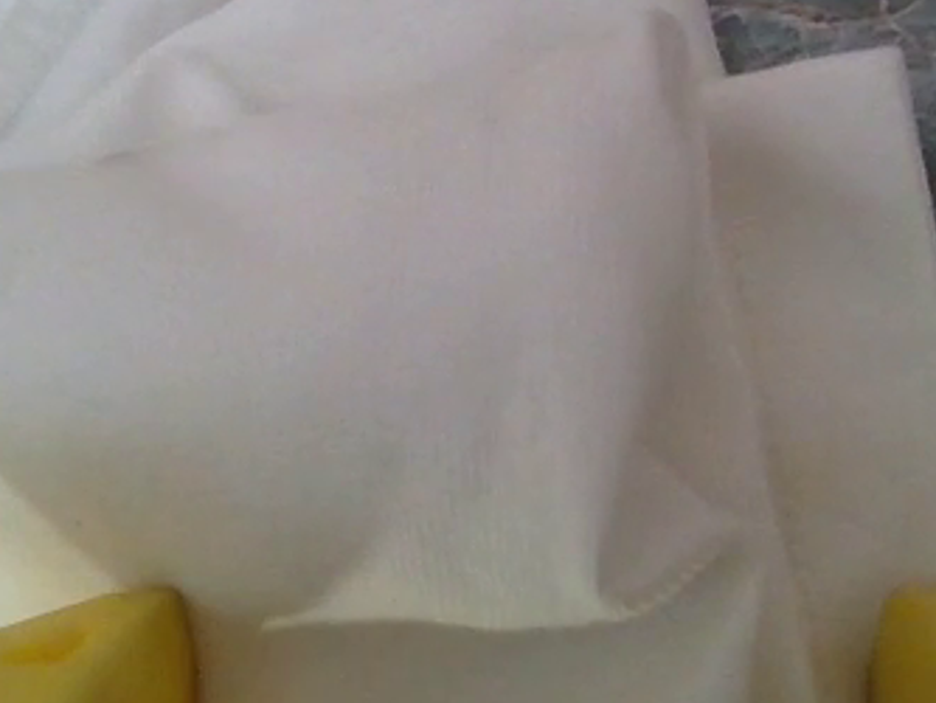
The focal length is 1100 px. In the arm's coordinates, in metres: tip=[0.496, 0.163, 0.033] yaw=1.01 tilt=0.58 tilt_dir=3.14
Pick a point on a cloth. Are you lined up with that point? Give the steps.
Cloth: at (192, 156)
Going straight down, the gripper lands at: (535, 643)
Offset right in the picture ~ -0.026 m
Offset up in the picture ~ 0.041 m
Picture right, in the arm's axes = (cos(yaw), sin(yaw)) = (cos(1.01), sin(1.01)) = (0.532, 0.847)
Picture up, in the arm's axes = (-sin(yaw), cos(yaw)) = (-0.847, 0.532)
Move = offset right * picture right + offset up * picture up = -0.026 * (0.532, 0.847) + 0.041 * (-0.847, 0.532) = (-0.049, 0.000) m
New position = tip + move = (0.496, 0.163) + (-0.049, 0.000) = (0.447, 0.163) m
Distance to move = sqrt((-0.049)**2 + 0.000**2) = 0.049 m
Lined up (within 0.02 m)? 0.049 >= 0.02, so no
